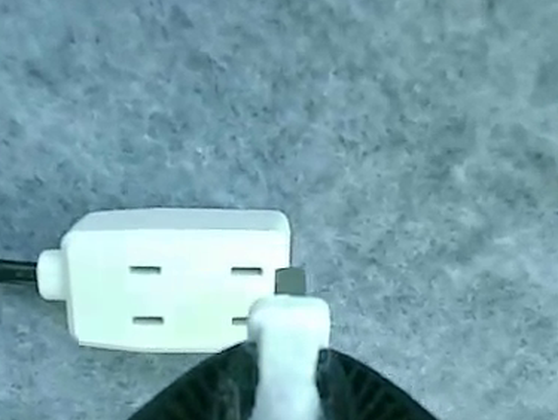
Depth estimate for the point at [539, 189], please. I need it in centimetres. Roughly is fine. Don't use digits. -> sixteen centimetres
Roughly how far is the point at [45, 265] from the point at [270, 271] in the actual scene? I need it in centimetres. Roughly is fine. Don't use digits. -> five centimetres
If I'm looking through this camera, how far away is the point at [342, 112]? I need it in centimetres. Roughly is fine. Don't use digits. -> fifteen centimetres
